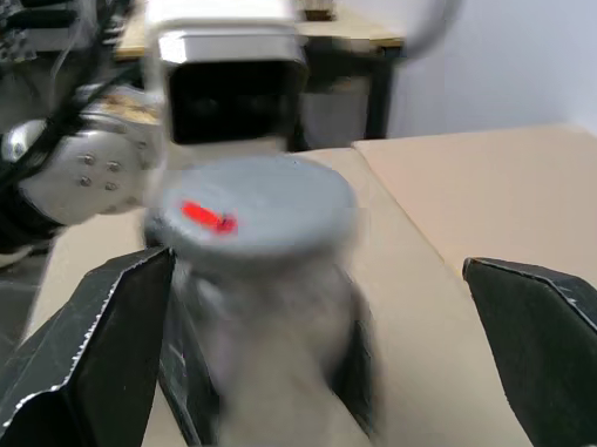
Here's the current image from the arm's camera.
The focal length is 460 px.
<question>Give me the depth of the spot at pixel (114, 330).</question>
<answer>0.066 m.</answer>
<question>How far is the spot at pixel (289, 36) from the spot at pixel (284, 70)?</question>
<answer>0.010 m.</answer>
<question>What is the depth value of the spot at pixel (289, 36)?</question>
<answer>0.142 m.</answer>
<question>The spot at pixel (316, 354) is how far from the spot at pixel (205, 207)?</question>
<answer>0.044 m.</answer>
